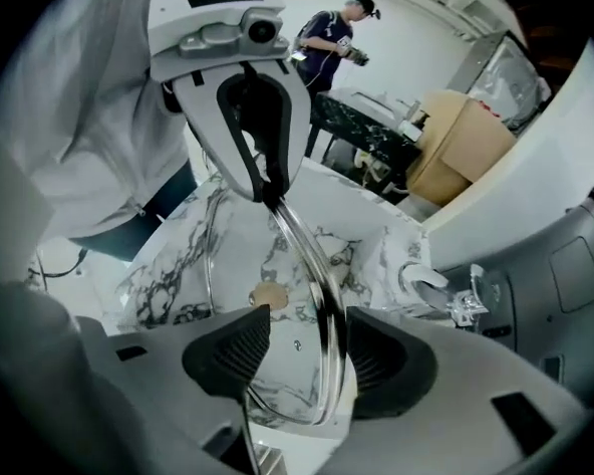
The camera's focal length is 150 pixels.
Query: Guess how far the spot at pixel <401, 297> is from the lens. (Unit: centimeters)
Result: ~25.0 centimeters
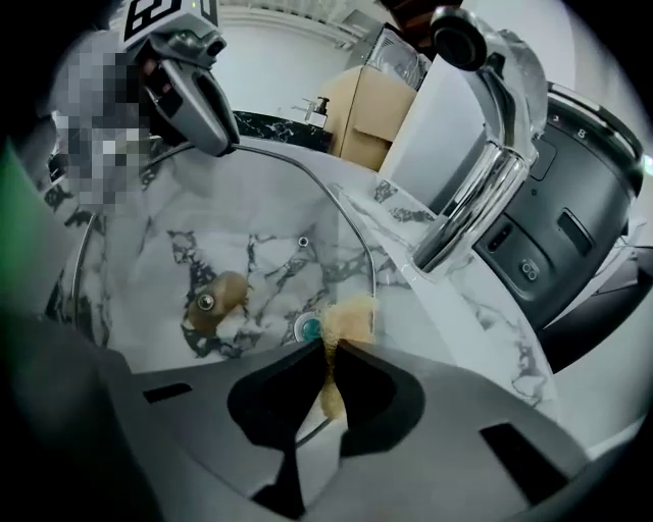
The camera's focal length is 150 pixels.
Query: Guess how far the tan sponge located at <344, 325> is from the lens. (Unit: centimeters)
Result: ~11.4 centimeters
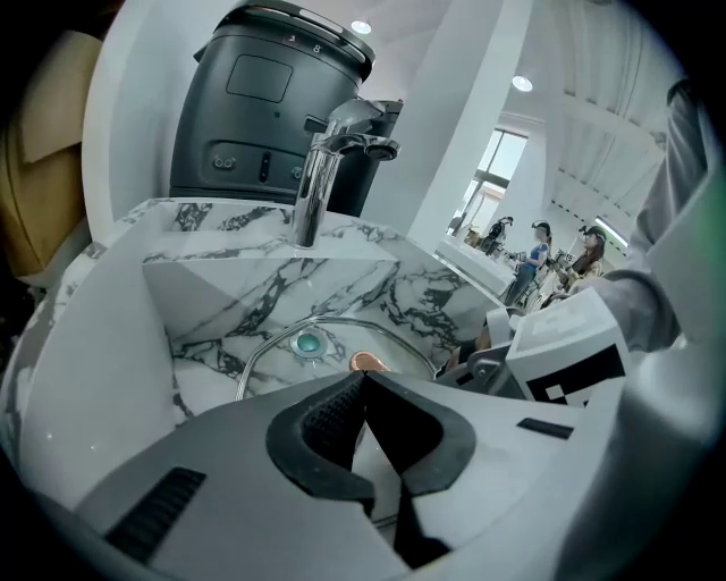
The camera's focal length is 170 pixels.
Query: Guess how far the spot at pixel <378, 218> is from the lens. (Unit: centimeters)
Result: ~57.7 centimeters
